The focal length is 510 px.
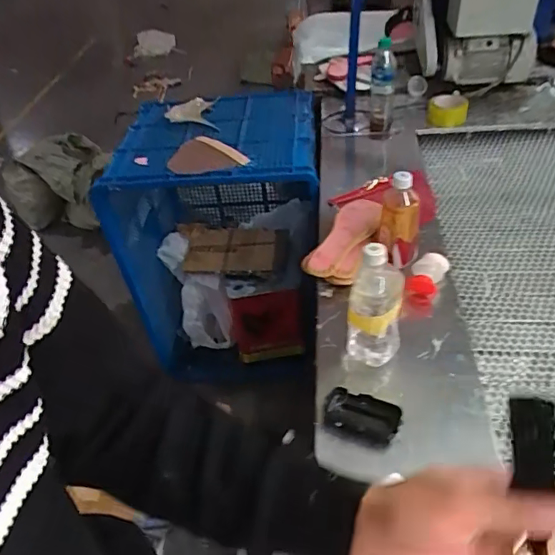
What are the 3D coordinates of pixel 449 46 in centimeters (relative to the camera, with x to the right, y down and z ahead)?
(45.5, -60.9, 135.8)

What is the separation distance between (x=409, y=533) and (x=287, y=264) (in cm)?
126.4

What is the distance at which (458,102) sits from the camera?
4.546 feet

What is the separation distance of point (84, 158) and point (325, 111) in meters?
1.157

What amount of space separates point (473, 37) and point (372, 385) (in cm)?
112.1

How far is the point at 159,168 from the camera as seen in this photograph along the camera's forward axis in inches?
49.04

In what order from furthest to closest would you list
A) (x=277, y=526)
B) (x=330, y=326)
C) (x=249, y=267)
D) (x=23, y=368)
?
(x=249, y=267) → (x=330, y=326) → (x=277, y=526) → (x=23, y=368)

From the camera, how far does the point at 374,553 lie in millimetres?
299

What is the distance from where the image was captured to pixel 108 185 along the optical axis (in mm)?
1240

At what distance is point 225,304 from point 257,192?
1.410 ft

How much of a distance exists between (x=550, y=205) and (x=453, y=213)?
0.218m

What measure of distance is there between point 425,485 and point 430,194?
3.244 ft

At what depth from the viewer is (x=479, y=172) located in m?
1.315

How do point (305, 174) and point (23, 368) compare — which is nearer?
point (23, 368)

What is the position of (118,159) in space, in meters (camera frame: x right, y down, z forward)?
(-0.418, -0.311, 1.342)

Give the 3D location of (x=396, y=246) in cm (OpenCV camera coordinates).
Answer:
(21.5, -5.6, 91.3)

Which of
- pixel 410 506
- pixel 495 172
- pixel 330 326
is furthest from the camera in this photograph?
pixel 495 172

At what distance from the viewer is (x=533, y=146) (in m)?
1.327

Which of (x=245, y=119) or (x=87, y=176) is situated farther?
(x=87, y=176)

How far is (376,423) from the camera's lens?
0.730 m

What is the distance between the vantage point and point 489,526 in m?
0.278

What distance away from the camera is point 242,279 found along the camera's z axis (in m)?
1.530

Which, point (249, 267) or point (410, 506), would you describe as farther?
point (249, 267)
